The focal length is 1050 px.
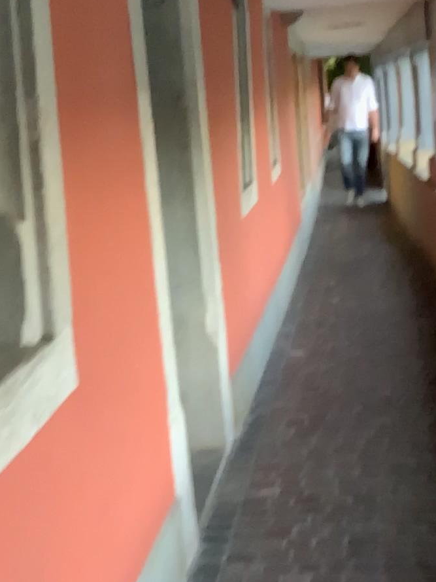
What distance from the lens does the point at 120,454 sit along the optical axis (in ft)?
8.43

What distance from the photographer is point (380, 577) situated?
3058 millimetres

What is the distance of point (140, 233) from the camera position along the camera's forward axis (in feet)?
8.80

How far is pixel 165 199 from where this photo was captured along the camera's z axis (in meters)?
3.90

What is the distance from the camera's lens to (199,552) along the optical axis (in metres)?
3.30

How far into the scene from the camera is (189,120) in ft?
13.2

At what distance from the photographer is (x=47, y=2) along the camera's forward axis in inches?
89.8

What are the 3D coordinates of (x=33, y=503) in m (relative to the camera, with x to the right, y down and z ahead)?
(-0.34, 0.39, 1.94)

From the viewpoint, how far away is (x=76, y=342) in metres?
2.35

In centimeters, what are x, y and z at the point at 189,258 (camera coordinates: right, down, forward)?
(-11, -12, 403)

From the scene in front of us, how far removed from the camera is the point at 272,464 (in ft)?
13.5
